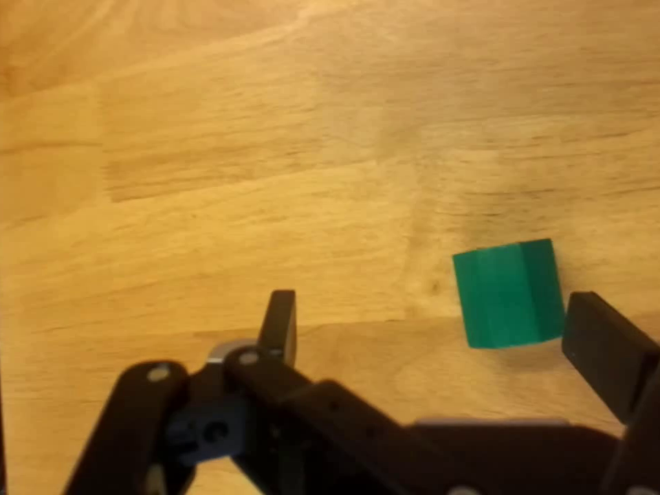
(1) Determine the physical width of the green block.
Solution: Roughly 36 mm
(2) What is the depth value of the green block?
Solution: Roughly 185 mm
